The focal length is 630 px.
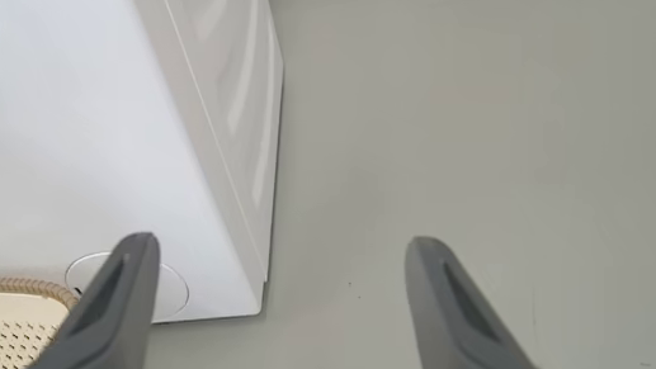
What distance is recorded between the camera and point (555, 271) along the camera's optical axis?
55.7 cm

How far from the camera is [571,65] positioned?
2.465ft

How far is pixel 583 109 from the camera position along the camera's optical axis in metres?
0.70

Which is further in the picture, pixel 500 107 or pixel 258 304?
pixel 500 107

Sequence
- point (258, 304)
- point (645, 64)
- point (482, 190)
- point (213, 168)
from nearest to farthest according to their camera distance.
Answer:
point (213, 168) < point (258, 304) < point (482, 190) < point (645, 64)

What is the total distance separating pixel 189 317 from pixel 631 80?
0.53 m

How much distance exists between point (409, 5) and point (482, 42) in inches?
5.94

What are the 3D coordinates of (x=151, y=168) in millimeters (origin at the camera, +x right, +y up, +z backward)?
(-121, 11, -427)

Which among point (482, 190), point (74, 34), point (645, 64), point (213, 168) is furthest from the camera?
point (645, 64)

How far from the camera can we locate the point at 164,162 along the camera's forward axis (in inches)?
16.67

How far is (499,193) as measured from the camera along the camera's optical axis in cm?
63.0

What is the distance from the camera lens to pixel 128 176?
0.43 metres

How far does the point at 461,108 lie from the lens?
2.405ft

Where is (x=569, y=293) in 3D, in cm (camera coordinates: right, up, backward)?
(19.4, -8.8, -54.1)

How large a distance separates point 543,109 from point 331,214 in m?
0.26

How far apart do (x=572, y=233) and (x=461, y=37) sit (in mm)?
345

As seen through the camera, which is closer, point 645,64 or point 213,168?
point 213,168

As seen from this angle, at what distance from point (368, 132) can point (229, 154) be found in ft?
0.89

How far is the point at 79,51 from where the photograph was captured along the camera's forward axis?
1.181 feet

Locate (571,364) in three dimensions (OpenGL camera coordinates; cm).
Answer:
(17.9, -13.3, -49.7)

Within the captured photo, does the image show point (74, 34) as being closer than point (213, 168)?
Yes

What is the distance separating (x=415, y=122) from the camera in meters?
0.73
